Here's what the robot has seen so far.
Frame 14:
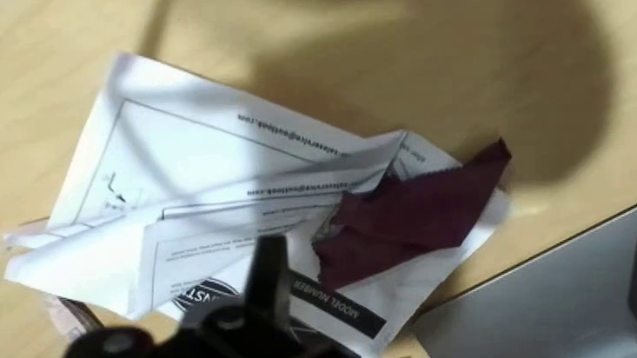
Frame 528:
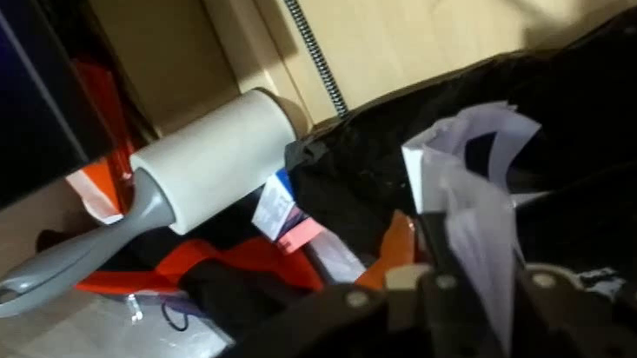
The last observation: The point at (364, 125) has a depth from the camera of 37.0 cm.
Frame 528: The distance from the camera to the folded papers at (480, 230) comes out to 14.4 cm.
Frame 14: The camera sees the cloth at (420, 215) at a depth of 44.3 cm.
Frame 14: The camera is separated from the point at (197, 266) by 44.3 cm.
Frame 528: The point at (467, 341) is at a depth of 9.9 cm.
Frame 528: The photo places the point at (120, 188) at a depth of 52.5 cm.
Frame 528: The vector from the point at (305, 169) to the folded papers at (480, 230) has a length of 28.4 cm.
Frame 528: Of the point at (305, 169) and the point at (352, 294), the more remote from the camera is the point at (305, 169).
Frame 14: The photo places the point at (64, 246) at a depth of 42.4 cm.
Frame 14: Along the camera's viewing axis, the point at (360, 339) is 49.7 cm out.
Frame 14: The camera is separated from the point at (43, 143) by 40.1 cm.
